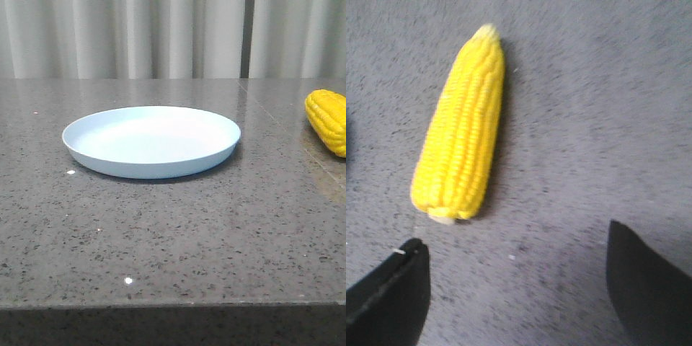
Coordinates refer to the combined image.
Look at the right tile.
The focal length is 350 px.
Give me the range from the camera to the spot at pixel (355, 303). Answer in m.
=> Around 0.077 meters.
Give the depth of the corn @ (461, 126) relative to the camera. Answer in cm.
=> About 25.4 centimeters.
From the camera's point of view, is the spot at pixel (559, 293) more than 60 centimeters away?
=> No.
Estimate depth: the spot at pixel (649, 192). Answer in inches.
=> Somewhere near 10.3 inches.
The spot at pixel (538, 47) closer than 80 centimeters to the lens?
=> Yes.
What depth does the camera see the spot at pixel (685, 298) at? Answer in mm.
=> Maybe 77 millimeters.
